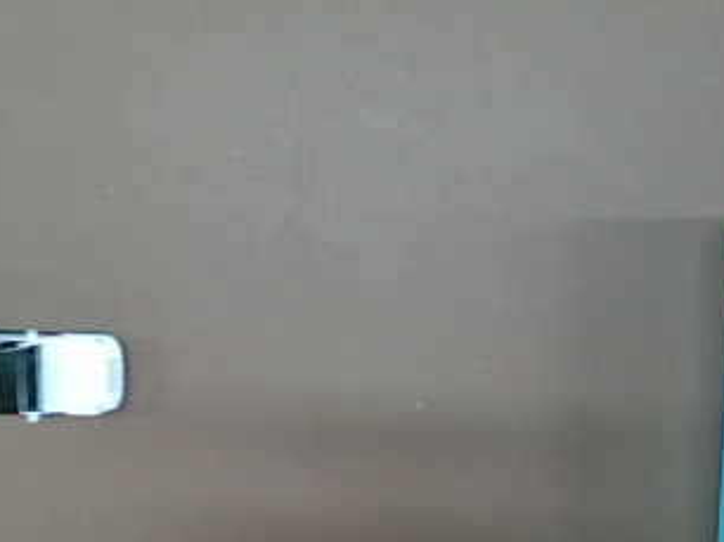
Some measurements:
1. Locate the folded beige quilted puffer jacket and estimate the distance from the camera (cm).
I can't tell, because I don't see any folded beige quilted puffer jacket.
